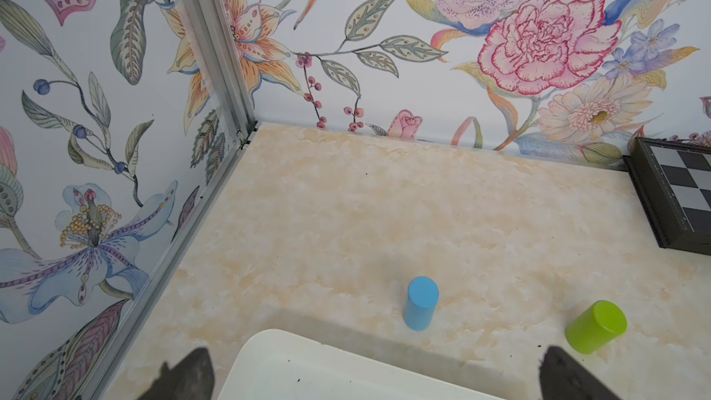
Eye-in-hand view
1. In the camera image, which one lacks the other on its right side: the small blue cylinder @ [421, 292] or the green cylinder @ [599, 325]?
the green cylinder
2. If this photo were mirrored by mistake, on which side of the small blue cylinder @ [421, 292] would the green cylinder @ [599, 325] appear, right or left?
left
